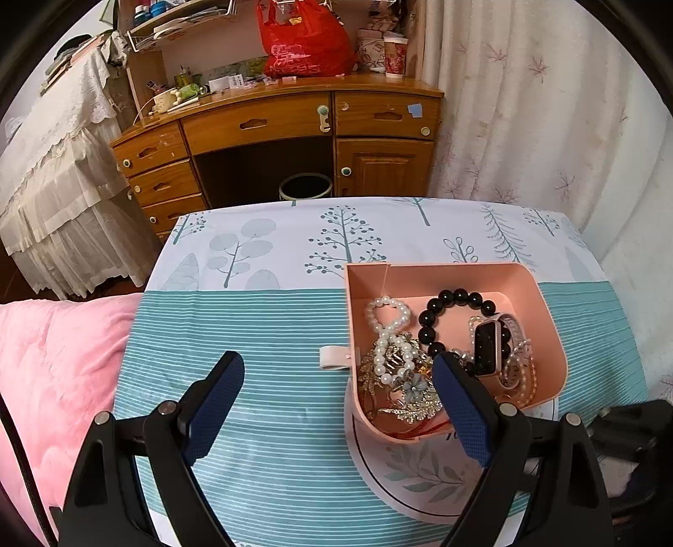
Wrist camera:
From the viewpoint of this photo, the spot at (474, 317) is 21.6 centimetres away.
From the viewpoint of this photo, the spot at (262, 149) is 104.6 centimetres away.
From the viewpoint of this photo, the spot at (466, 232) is 28.7 centimetres away.
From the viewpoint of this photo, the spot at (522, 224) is 29.9 centimetres away.
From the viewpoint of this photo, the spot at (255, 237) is 29.0 centimetres away.
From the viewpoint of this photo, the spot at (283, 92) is 58.6 centimetres away.
